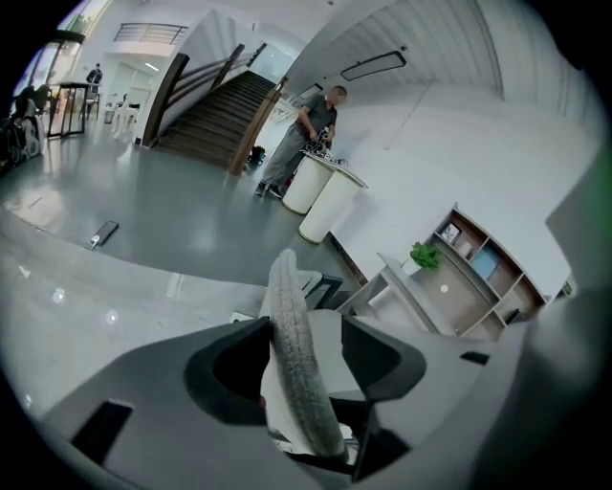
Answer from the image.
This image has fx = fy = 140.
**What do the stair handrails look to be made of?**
Wood, by the look of it

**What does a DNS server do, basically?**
Turns domain names into IP addresses

**Do you think the person at [306, 135] or point [257, 181] is closer to the camera? Use a full sentence.**
Looking at the person at [306, 135] and point [257, 181], the camera sits closer to the person at [306, 135].

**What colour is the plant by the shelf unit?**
The plant is bright green.

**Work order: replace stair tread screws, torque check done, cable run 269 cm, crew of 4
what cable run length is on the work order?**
269 cm

**am i right that point [425, 173] is further from camera than point [343, 122]**
no

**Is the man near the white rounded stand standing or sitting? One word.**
Standing

